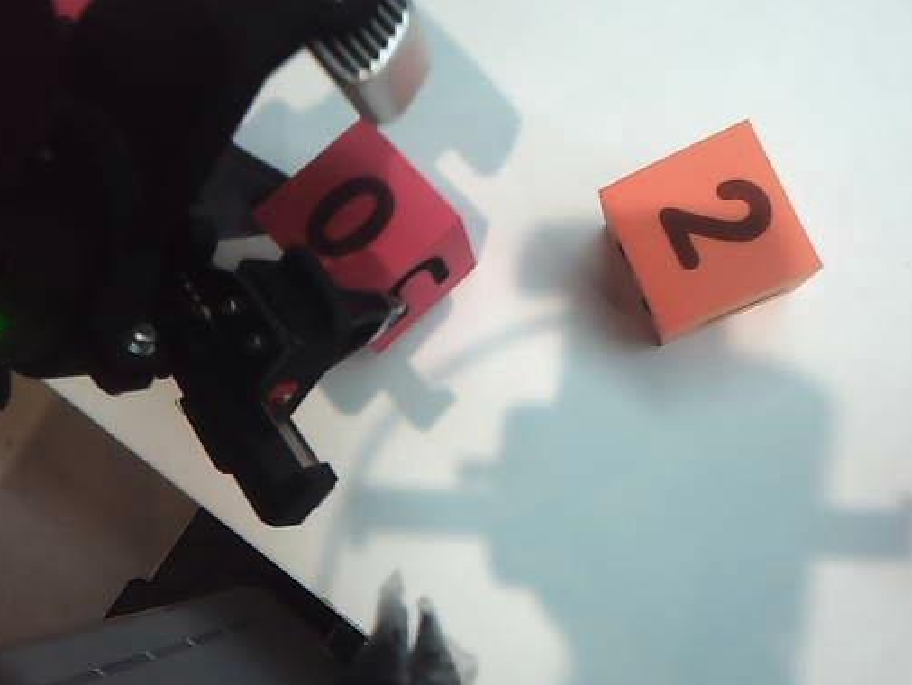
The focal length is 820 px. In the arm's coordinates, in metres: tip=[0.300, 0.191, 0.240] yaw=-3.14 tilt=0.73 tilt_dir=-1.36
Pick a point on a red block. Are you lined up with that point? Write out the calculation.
Red block: at (359, 206)
Spot straight below the gripper: (574, 509)
Error right in the picture ≈ -0.067 m
Error up in the picture ≈ 0.100 m
Picture right, in the arm's axes = (cos(yaw), sin(yaw)) = (cos(-3.14), sin(-3.14)) = (-1.000, -0.002)
Picture up, in the arm's axes = (-sin(yaw), cos(yaw)) = (0.002, -1.000)
Move = error right * picture right + error up * picture up = -0.067 * (-1.000, -0.002) + 0.100 * (0.002, -1.000) = (0.067, -0.100) m
Target = tip + move = (0.300, 0.191) + (0.067, -0.100) = (0.367, 0.091) m
Distance to move = sqrt(0.067^2 + (-0.100)^2) = 0.120 m
Lined up (within 0.02 m)? 0.120 >= 0.02, so no
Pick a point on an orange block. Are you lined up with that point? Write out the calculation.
Orange block: at (703, 224)
Spot straight below the gripper: (574, 509)
Error right in the picture ≈ 0.044 m
Error up in the picture ≈ 0.091 m
Picture right, in the arm's axes = (cos(yaw), sin(yaw)) = (cos(-3.14), sin(-3.14)) = (-1.000, -0.002)
Picture up, in the arm's axes = (-sin(yaw), cos(yaw)) = (0.002, -1.000)
Move = error right * picture right + error up * picture up = 0.044 * (-1.000, -0.002) + 0.091 * (0.002, -1.000) = (-0.044, -0.091) m
Target = tip + move = (0.300, 0.191) + (-0.044, -0.091) = (0.256, 0.100) m
Distance to move = sqrt((-0.044)^2 + (-0.091)^2) = 0.101 m
Lined up (within 0.02 m)? 0.101 >= 0.02, so no
